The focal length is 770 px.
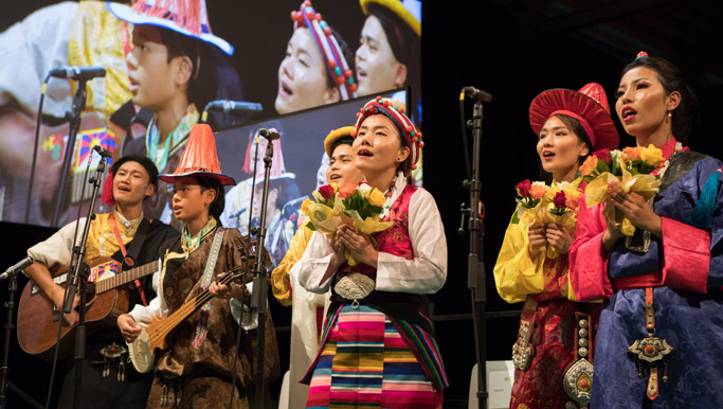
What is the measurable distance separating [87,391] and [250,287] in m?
1.15

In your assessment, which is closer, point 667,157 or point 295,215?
point 667,157

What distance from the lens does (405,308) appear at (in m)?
2.80

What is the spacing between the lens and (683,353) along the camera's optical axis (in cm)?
222

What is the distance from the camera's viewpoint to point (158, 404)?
3740 mm

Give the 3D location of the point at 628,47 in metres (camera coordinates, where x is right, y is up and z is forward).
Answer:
(3.24, 1.91, 9.32)

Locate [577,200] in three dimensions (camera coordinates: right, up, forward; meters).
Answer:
(0.83, 0.01, 2.94)

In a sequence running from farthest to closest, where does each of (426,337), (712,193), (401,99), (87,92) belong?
1. (87,92)
2. (401,99)
3. (426,337)
4. (712,193)

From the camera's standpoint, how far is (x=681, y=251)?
2.26 metres

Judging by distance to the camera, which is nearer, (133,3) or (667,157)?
(667,157)

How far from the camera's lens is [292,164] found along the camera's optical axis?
541cm

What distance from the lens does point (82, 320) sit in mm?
3690

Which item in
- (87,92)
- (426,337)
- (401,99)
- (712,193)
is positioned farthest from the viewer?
(87,92)

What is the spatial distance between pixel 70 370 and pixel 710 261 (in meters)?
3.39

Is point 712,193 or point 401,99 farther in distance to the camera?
point 401,99

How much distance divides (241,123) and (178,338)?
243 centimetres

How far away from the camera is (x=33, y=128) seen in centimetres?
564

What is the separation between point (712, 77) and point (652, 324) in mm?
8640

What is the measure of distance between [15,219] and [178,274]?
83.9 inches

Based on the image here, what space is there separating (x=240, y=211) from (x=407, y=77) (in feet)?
7.17

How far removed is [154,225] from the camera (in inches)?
185

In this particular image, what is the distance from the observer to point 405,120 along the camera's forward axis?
3.22 metres

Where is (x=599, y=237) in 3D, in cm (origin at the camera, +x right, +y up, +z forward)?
(78, -11, 253)
